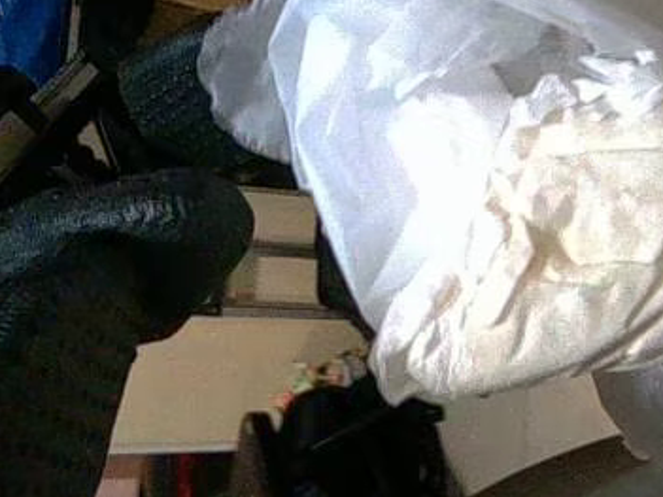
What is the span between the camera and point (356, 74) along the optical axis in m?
0.078

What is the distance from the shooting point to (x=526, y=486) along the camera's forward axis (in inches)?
13.51

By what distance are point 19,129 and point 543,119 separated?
12.3 centimetres

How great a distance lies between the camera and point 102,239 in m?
0.095

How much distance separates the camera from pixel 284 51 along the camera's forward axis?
0.276ft

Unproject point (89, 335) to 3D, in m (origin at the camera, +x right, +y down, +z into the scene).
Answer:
(-0.024, 0.008, 0.077)

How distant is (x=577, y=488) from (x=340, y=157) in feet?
0.979

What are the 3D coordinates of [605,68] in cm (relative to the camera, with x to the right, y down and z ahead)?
(2.6, -1.7, 6.9)

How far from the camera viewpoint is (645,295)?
0.065 meters

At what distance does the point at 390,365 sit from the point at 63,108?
0.385 feet

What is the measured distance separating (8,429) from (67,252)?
0.070 feet

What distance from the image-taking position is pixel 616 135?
0.216 feet

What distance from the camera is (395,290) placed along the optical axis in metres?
0.076

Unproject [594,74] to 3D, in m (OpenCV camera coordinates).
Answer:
(0.025, -0.016, 0.070)

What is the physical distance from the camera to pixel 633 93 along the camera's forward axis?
66 millimetres

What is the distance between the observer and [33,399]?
6.8 cm

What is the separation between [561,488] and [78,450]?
0.992 feet
